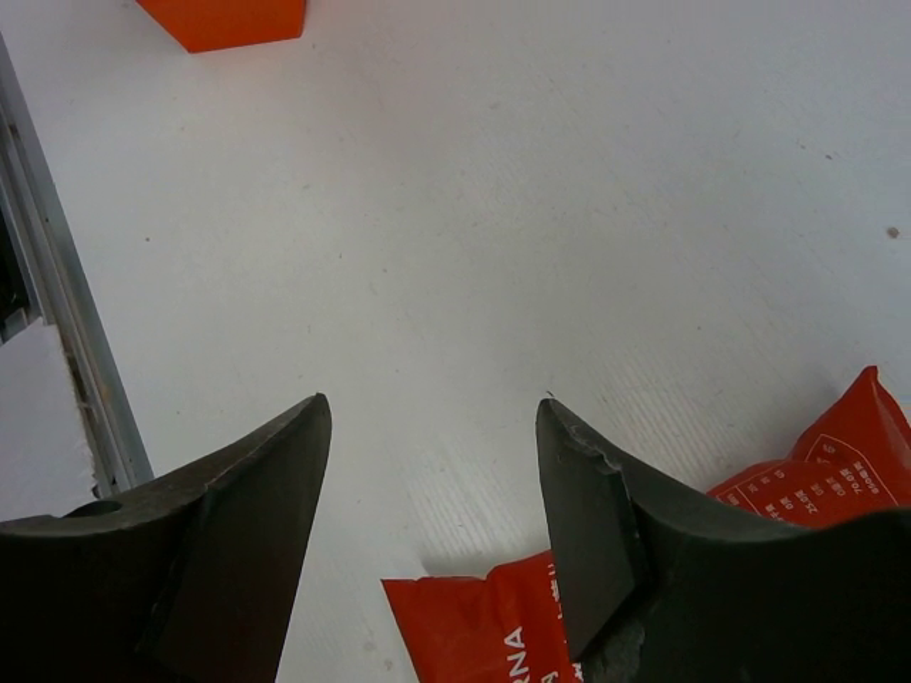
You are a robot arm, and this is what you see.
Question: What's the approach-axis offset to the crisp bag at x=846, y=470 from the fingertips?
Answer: 2.1 centimeters

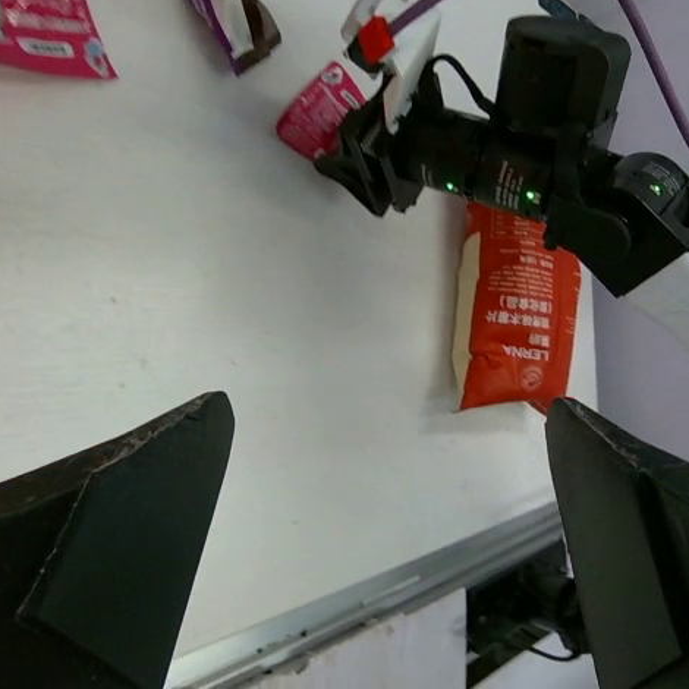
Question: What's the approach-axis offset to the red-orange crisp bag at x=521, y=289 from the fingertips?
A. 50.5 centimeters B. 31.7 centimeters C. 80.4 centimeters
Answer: B

